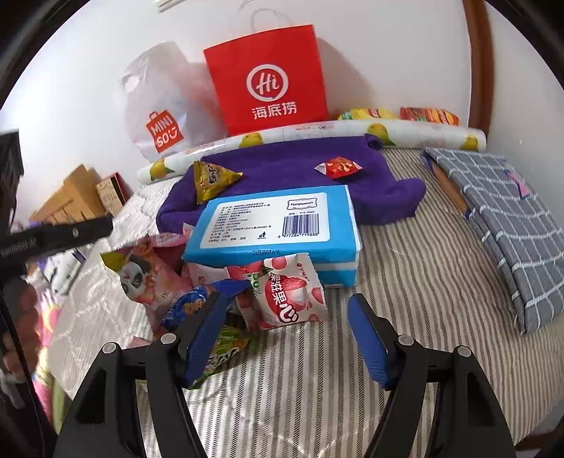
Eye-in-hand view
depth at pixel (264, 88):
362 millimeters
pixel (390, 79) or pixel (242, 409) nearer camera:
pixel (242, 409)
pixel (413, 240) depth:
220 millimeters
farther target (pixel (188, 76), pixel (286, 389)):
pixel (188, 76)
